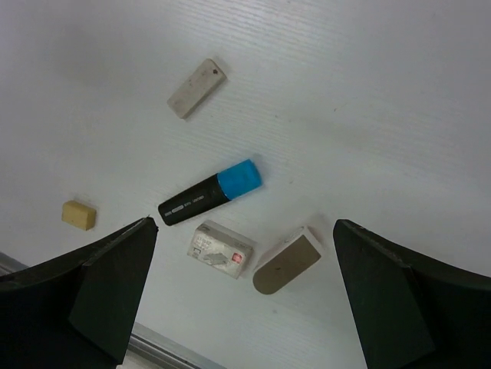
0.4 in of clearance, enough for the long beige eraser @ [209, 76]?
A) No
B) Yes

A

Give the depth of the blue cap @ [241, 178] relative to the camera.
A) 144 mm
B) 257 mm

B

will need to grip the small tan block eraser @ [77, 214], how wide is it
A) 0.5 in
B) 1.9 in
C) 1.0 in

C

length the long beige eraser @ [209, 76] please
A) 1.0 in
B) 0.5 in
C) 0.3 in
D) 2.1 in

D

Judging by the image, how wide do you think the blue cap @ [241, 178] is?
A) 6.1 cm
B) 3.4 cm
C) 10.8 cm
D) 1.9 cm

B

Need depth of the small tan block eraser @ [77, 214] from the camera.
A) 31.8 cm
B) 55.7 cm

A

